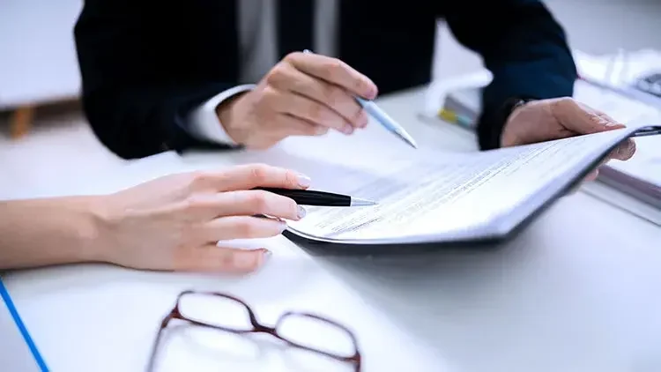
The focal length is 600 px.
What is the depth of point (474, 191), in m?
0.46
